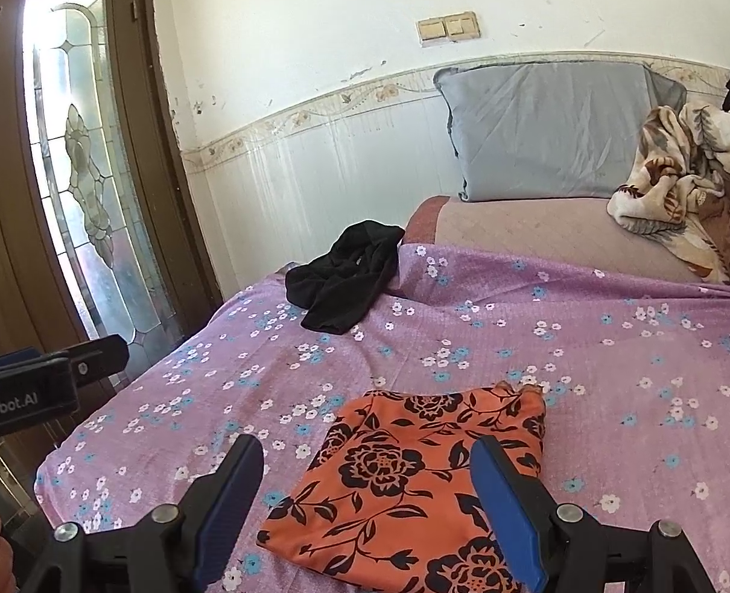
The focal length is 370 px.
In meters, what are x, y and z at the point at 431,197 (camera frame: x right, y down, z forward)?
(0.187, -0.285, 1.025)

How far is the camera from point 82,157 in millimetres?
888

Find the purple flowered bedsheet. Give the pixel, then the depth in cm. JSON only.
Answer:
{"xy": [628, 397], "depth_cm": 39.9}

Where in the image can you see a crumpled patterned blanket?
[701,186]

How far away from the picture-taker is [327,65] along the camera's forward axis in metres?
1.010

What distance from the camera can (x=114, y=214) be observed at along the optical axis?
101.9cm

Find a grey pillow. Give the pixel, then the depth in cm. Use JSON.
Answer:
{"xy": [556, 131], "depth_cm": 73.7}

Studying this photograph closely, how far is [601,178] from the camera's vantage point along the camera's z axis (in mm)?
711

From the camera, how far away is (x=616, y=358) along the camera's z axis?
483 millimetres

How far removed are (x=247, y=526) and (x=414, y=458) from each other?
199 millimetres

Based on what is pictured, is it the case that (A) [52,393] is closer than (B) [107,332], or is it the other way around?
(A) [52,393]

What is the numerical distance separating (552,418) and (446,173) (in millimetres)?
775

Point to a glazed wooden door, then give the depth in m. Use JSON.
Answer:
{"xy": [73, 168], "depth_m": 0.862}

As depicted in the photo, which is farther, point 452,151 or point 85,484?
point 452,151

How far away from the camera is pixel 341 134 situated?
108.6 centimetres

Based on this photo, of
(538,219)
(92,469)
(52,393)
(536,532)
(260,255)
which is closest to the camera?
(536,532)

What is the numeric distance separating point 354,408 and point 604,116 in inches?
33.76

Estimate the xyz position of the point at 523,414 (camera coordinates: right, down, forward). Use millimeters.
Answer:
(181, 130, 376)

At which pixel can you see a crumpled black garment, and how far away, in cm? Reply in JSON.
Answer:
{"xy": [342, 276], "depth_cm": 87.1}

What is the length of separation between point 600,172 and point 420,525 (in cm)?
83.5

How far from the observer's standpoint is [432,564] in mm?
218

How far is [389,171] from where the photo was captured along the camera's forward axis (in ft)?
3.520
